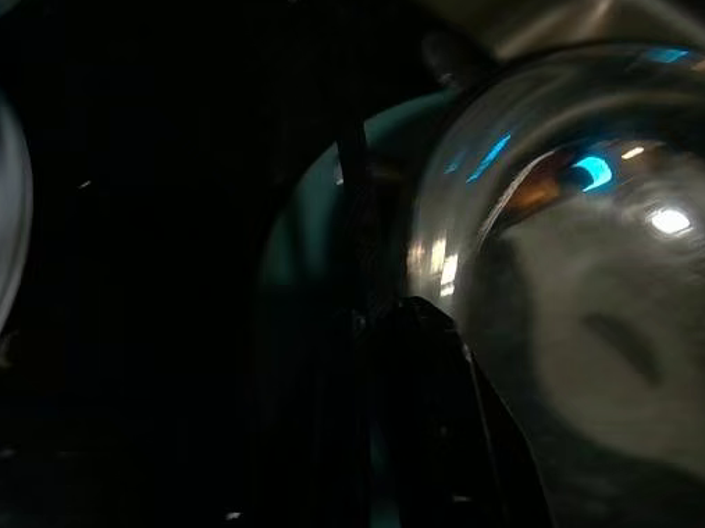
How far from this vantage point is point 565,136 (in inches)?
6.05

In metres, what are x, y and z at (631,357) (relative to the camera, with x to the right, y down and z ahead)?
(0.079, 0.026, 0.161)

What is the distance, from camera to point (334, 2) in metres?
0.258

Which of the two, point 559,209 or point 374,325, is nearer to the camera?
point 374,325

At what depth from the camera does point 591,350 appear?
159 millimetres

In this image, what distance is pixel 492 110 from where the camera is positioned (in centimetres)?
13.7

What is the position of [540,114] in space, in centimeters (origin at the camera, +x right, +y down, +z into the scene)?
(4.8, -3.9, 14.7)

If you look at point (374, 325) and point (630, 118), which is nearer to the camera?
point (374, 325)

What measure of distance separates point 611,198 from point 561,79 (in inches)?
1.58

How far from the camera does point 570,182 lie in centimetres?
16.0

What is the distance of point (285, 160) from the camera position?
209 millimetres

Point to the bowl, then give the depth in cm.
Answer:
(611, 304), 16.3 cm

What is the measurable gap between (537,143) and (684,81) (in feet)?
0.140

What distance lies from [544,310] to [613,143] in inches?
2.01

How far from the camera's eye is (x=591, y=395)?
0.505 ft

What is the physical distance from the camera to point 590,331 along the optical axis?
0.526ft

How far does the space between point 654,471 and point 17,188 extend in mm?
185

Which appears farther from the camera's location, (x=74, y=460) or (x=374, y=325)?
(x=74, y=460)
